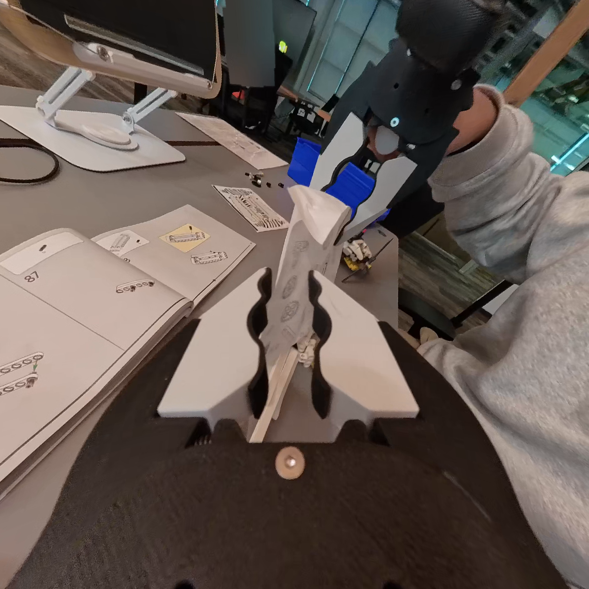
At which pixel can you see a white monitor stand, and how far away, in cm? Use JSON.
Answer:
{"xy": [95, 140], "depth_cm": 39.2}

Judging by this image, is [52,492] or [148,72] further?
[148,72]

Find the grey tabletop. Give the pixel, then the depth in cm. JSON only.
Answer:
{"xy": [133, 191], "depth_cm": 36.2}

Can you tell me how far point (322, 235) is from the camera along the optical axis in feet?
0.548

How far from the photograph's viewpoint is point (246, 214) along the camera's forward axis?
0.468m

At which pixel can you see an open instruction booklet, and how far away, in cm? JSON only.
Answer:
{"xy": [105, 286], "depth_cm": 20.5}

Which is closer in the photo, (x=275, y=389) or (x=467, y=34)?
(x=467, y=34)

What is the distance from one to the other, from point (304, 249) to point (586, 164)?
14.226 ft

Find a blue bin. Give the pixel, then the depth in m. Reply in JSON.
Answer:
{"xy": [302, 159], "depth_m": 0.710}

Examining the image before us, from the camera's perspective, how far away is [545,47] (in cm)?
195.5

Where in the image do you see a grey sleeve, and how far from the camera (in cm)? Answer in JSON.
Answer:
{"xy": [491, 215], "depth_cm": 33.1}

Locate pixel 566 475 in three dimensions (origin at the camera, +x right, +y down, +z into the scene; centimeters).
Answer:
(27.1, 18.1, 24.6)

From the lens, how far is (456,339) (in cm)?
53.9

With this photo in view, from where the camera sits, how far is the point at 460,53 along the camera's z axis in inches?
4.39

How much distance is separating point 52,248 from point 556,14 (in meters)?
4.932

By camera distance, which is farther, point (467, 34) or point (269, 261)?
point (269, 261)

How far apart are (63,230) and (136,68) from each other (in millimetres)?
236

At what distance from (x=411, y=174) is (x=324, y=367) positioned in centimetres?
20.4

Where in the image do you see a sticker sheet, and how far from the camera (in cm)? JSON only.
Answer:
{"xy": [252, 207], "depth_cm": 50.0}

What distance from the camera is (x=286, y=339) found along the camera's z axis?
0.696 ft

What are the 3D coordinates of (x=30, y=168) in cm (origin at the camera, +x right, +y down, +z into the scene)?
(-31.9, -15.2, 29.9)

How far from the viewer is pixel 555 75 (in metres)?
3.791

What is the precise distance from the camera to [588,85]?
3.916 meters
